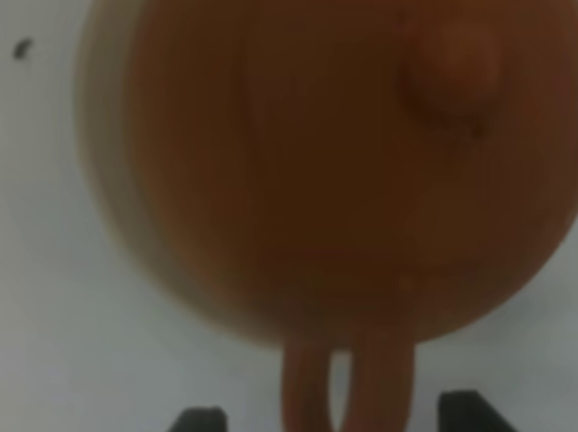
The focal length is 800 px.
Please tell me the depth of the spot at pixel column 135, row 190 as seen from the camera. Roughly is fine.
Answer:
17cm
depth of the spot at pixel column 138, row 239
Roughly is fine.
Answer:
18cm
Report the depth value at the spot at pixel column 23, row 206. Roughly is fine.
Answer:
17cm
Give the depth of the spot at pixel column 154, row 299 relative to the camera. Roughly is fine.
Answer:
18cm
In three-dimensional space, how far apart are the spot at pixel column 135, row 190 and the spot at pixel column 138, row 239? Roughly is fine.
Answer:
1cm
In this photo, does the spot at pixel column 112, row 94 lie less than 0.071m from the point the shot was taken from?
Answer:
no
